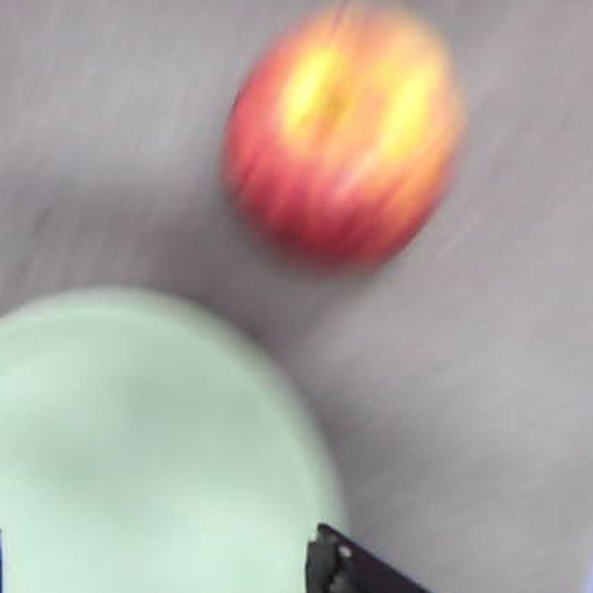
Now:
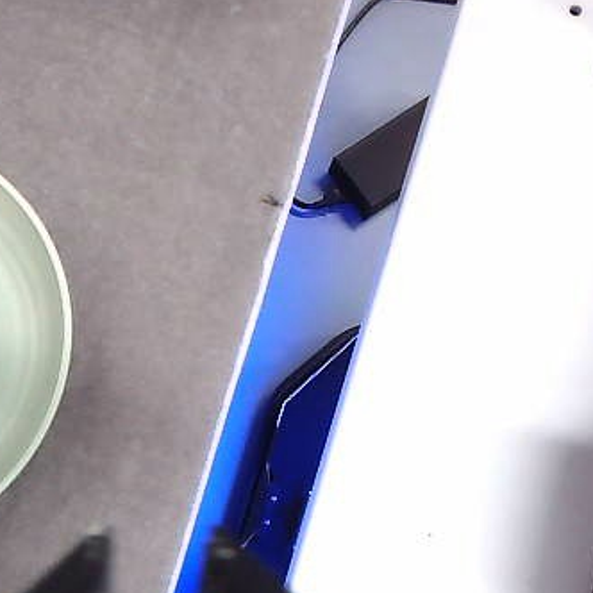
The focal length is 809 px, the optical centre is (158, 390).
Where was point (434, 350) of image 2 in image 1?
out of view
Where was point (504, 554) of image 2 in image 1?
out of view
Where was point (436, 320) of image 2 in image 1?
out of view
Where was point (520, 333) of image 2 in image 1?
out of view
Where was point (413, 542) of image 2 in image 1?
out of view
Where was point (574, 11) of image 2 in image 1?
out of view
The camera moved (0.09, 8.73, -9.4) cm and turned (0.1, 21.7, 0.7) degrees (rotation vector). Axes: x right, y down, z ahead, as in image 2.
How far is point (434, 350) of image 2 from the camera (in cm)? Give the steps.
Match in image 1: out of view, so can't triangulate
Estimated depth ≈ 37.0 cm
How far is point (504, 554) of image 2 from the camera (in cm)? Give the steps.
Match in image 1: out of view, so can't triangulate
Estimated depth ≈ 35.9 cm
